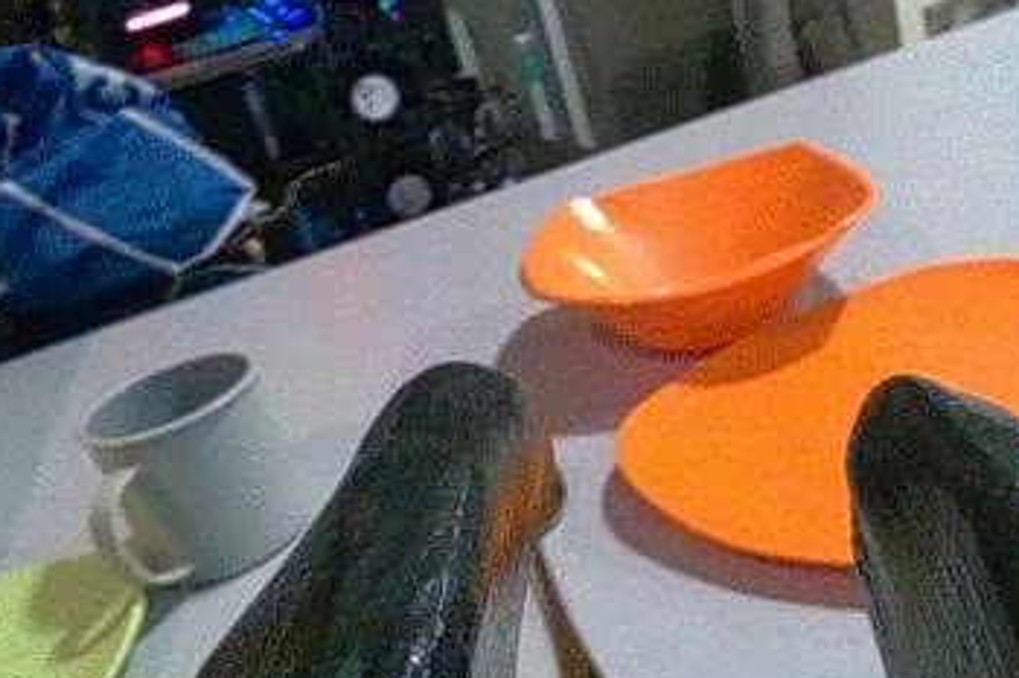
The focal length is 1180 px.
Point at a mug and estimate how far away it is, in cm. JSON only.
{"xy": [193, 504], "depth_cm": 47.6}
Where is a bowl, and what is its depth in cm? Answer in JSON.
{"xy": [691, 257], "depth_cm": 64.0}
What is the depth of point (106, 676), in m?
0.432
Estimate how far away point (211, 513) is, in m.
0.480
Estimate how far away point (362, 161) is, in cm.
120.9
